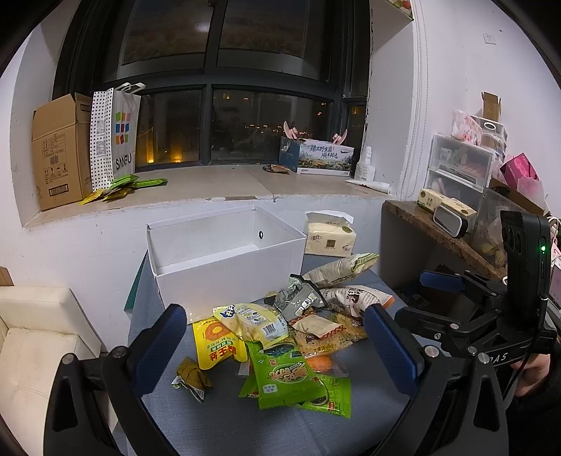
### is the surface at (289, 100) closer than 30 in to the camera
Nope

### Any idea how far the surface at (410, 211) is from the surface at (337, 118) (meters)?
Estimated: 0.721 m.

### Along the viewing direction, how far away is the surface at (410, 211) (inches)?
About 26.7 in from the camera.

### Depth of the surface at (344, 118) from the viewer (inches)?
About 41.1 in from the camera.

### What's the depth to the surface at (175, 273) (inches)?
About 11.3 in.

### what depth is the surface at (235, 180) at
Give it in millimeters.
Approximately 735 mm.

